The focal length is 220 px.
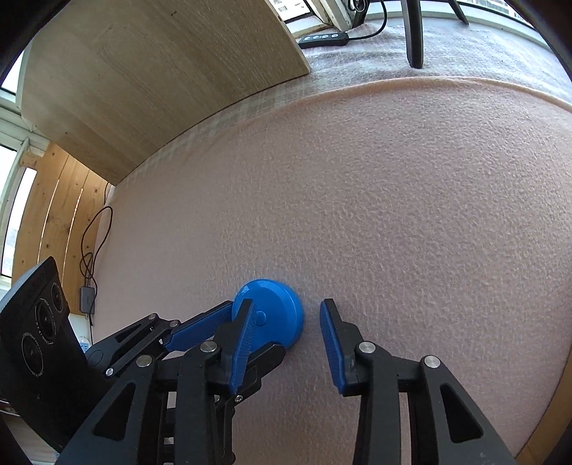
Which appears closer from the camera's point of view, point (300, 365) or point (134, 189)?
point (300, 365)

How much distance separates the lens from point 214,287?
0.18 metres

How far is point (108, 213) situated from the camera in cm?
42.0

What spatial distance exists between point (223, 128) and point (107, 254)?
14.93 inches

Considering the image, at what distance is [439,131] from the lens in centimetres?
11.0

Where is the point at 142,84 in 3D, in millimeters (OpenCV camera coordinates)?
(-197, -223, 187)

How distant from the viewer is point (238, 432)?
135mm

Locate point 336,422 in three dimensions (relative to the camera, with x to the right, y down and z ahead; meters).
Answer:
(0.032, 0.111, 0.105)

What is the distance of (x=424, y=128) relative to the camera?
0.12 meters

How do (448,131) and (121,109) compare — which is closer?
(448,131)

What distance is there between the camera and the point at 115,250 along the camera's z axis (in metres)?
0.33

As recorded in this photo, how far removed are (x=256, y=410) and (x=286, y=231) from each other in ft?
0.45

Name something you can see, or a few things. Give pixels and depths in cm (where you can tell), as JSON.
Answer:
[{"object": "disc", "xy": [275, 304], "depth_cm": 13.0}, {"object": "power strip", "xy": [323, 39]}, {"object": "adapter", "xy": [87, 300]}]

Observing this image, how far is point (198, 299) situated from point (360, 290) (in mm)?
138

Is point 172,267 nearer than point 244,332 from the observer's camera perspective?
No

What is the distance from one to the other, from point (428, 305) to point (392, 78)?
187mm

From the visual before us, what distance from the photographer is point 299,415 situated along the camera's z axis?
4.64 inches

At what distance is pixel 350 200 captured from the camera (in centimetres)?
13.4
